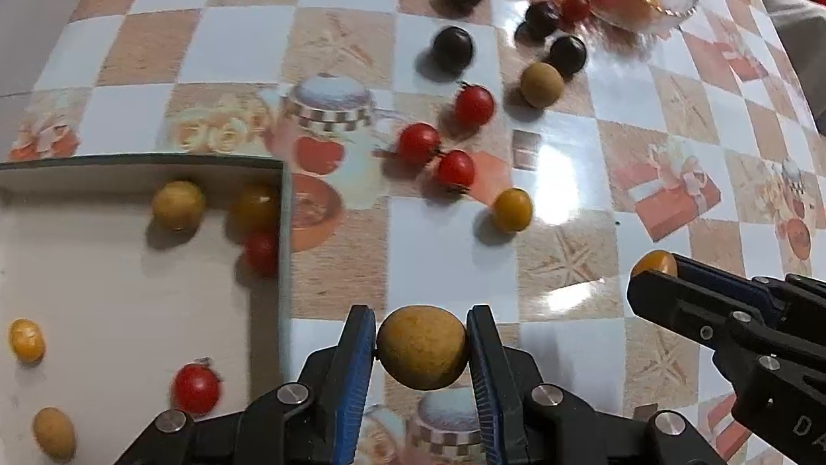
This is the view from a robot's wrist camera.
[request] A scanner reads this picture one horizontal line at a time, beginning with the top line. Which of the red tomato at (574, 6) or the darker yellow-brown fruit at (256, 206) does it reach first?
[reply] the red tomato
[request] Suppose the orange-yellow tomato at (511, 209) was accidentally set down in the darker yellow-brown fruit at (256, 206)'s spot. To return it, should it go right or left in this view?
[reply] right
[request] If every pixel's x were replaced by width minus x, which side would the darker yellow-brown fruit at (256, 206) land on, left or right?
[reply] right
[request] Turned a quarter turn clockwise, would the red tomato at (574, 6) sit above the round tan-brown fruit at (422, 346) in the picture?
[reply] no
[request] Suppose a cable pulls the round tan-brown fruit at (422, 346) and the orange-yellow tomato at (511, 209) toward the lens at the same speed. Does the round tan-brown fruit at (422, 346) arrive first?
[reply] yes
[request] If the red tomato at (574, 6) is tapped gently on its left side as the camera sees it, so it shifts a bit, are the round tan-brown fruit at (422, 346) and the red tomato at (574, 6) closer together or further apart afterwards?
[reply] further apart
